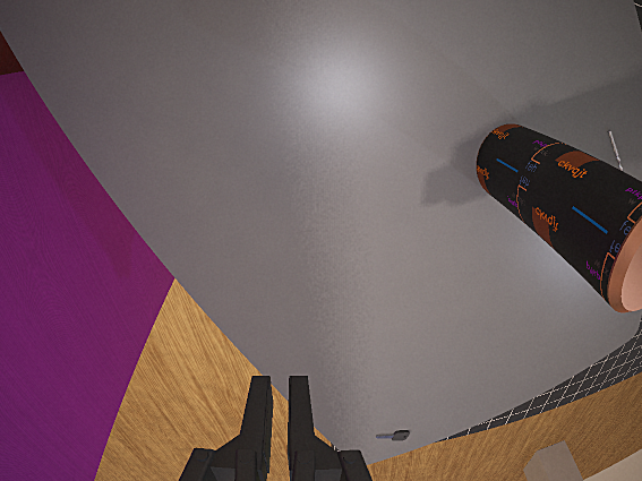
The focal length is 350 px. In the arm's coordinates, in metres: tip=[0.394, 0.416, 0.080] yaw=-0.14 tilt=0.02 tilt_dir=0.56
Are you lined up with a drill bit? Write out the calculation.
Drill bit: pixel (615, 149)
Going straight down, the gripper lands at: (284, 253)
Offset right in the image: about 0.260 m
Offset up in the image: about 0.093 m
Image right, in the arm's axes = (cos(yaw), sin(yaw)) = (cos(-0.14), sin(-0.14)) = (0.990, -0.140)
Image up, in the arm's axes = (-sin(yaw), cos(yaw)) = (0.140, 0.990)
Move = offset right * image right + offset up * image up = 0.260 * (0.990, -0.140) + 0.093 * (0.140, 0.990) = (0.270, 0.056) m
Goal = tip + move = (0.394, 0.416) + (0.270, 0.056) = (0.664, 0.472) m
Length of the move = sqrt(0.270^2 + 0.056^2) = 0.276 m
Lined up (within 0.02 m)? 0.276 >= 0.02, so no
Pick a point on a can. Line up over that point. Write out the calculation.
Can: pixel (579, 211)
Going straight down, the gripper lands at: (284, 253)
Offset right in the image: about 0.125 m
Offset up in the image: about 0.076 m
Image right, in the arm's axes = (cos(yaw), sin(yaw)) = (cos(-0.14), sin(-0.14)) = (0.990, -0.140)
Image up, in the arm's axes = (-sin(yaw), cos(yaw)) = (0.140, 0.990)
Move = offset right * image right + offset up * image up = 0.125 * (0.990, -0.140) + 0.076 * (0.140, 0.990) = (0.134, 0.058) m
Goal = tip + move = (0.394, 0.416) + (0.134, 0.058) = (0.528, 0.474) m
Length of the move = sqrt(0.134^2 + 0.058^2) = 0.146 m
Already lined up (within 0.02 m)? 0.146 >= 0.02, so no
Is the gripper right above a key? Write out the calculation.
Key: pixel (395, 436)
Going straight down, the gripper lands at: (284, 253)
Offset right in the image: about 0.117 m
Offset up in the image: about -0.240 m
Image right, in the arm's axes = (cos(yaw), sin(yaw)) = (cos(-0.14), sin(-0.14)) = (0.990, -0.140)
Image up, in the arm's axes = (-sin(yaw), cos(yaw)) = (0.140, 0.990)
Move = offset right * image right + offset up * image up = 0.117 * (0.990, -0.140) + (-0.240) * (0.140, 0.990) = (0.082, -0.254) m
Goal = tip + move = (0.394, 0.416) + (0.082, -0.254) = (0.476, 0.162) m
Length of the move = sqrt(0.082^2 + (-0.254)^2) = 0.267 m
Lined up (within 0.02 m)? 0.267 >= 0.02, so no
